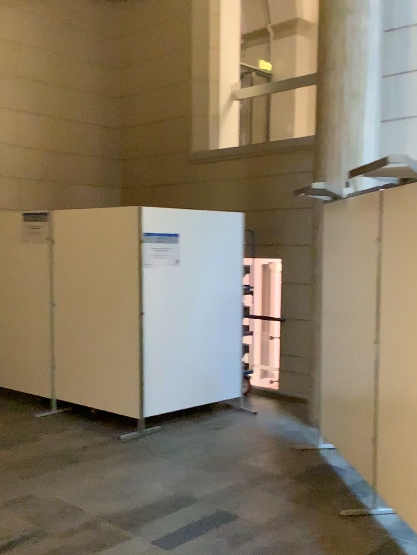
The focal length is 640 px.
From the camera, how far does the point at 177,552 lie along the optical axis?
10.6 ft

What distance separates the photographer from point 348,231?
4286mm

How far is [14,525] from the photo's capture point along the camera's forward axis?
139 inches

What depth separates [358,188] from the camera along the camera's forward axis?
4.01 m

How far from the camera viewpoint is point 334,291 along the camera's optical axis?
4.56 m

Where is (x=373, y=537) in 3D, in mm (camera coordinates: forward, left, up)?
(3438, -902, -1430)

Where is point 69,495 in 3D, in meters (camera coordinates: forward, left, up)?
(3.96, 0.88, -1.38)

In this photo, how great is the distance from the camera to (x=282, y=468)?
4489 millimetres

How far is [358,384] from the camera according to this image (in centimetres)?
417

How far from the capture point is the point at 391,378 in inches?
143

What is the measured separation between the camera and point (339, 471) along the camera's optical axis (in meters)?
4.40

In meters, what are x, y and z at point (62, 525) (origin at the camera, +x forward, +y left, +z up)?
(3.54, 0.82, -1.40)
